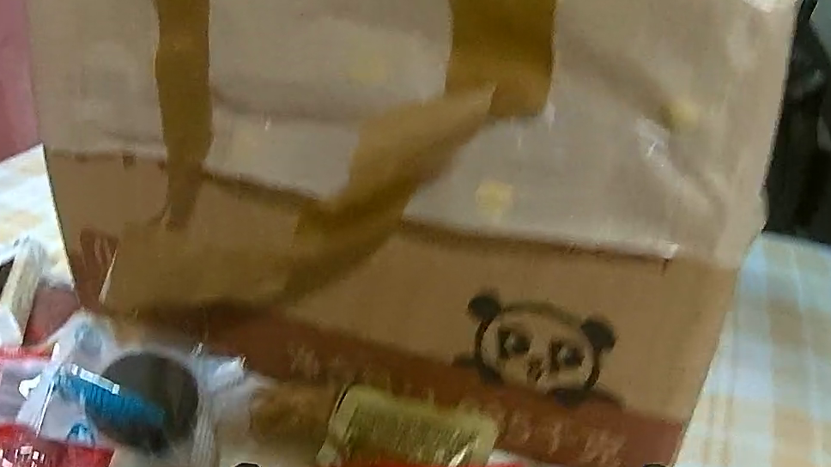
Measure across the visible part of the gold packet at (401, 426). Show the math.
Real span ~ 6.1 cm
Edges: (328, 426), (497, 427)
Apparent span = sqrt((497 - 328)**2 + (427 - 426)**2) = 169 px
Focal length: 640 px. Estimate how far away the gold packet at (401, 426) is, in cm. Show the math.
Depth = focal length * real span / apparent span = 640 * 6.1 / 169 = 23.1 cm
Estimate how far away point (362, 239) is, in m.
0.20
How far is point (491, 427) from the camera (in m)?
0.22
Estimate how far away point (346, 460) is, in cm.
22.1
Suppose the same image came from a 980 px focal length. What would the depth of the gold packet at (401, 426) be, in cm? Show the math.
Depth = focal length * real span / apparent span = 980 * 6.1 / 169 = 35.4 cm
